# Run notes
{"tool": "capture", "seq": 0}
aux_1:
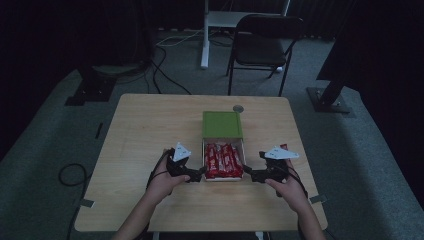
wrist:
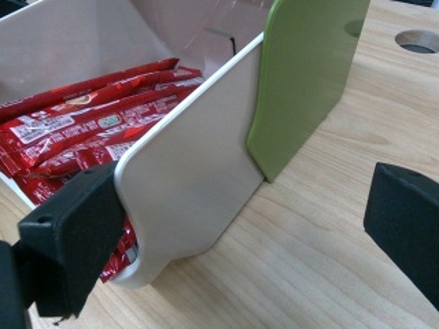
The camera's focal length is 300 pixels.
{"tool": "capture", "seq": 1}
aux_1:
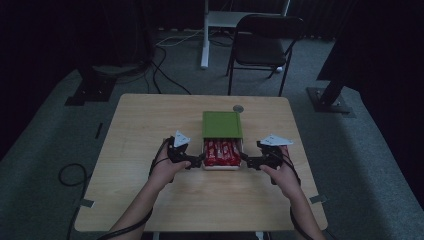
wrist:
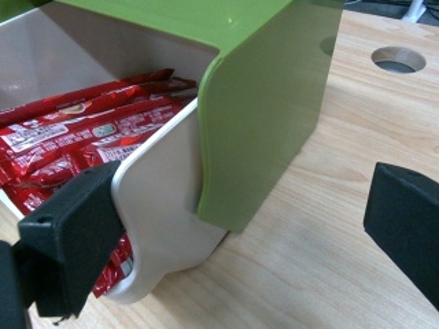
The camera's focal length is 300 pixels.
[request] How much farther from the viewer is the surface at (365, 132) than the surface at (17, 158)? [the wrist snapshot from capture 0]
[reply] Around 9.5 cm, I think.
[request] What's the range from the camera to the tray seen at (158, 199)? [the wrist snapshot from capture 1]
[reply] The camera is 9.7 cm from the tray seen at (158, 199).
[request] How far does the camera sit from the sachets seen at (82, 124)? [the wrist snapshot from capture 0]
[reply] About 16.1 cm.
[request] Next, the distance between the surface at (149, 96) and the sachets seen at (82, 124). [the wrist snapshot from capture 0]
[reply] The distance is about 4.3 cm.
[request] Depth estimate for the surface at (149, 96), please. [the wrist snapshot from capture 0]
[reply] Looks like 18.4 cm.
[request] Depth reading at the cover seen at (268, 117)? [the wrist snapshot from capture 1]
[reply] Close to 14.7 cm.
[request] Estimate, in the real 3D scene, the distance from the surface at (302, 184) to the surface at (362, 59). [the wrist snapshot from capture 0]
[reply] About 17.6 cm.
